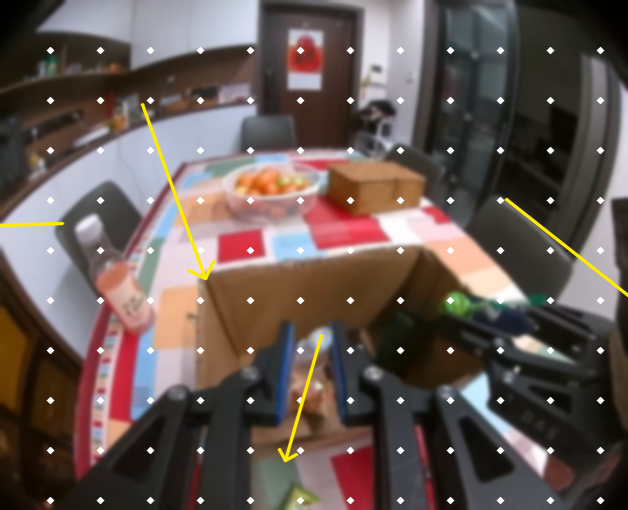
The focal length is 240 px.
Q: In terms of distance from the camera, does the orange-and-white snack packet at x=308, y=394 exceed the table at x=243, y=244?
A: Nope
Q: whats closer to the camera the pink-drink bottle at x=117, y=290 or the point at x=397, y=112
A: The pink-drink bottle at x=117, y=290, it seems.
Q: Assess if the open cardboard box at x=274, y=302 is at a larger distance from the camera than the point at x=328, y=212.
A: Nope
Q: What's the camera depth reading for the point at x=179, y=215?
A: It's roughly 57.8 cm from the lens.
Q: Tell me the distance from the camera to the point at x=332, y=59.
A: That's 169.6 cm.
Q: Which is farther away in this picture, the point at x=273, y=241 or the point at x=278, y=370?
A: The point at x=273, y=241 is deeper.
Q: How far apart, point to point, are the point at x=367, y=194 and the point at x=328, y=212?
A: It comes to 10.8 cm.
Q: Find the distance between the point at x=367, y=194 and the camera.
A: It's roughly 54.9 cm from the lens.
